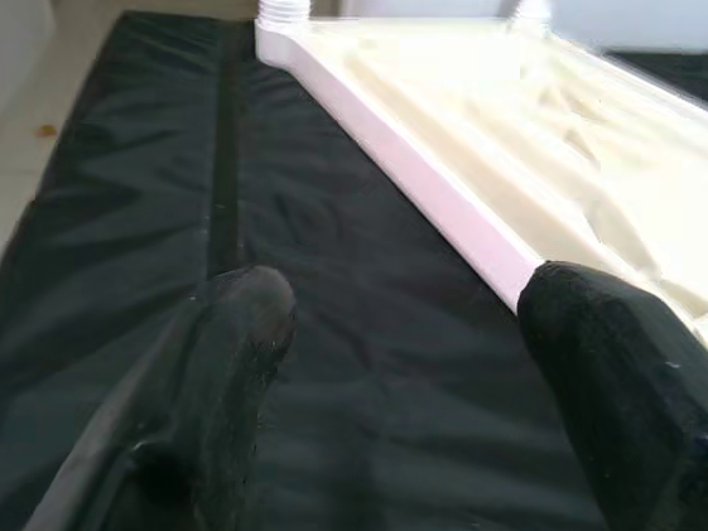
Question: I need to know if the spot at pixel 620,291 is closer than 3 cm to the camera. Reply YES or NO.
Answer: NO

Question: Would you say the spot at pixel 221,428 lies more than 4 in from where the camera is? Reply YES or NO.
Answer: NO

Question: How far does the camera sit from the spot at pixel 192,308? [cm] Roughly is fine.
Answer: 8 cm

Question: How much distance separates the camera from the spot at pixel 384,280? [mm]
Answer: 273 mm

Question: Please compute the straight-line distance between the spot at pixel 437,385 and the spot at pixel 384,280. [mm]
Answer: 68 mm

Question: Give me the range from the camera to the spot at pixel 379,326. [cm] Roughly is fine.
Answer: 25 cm

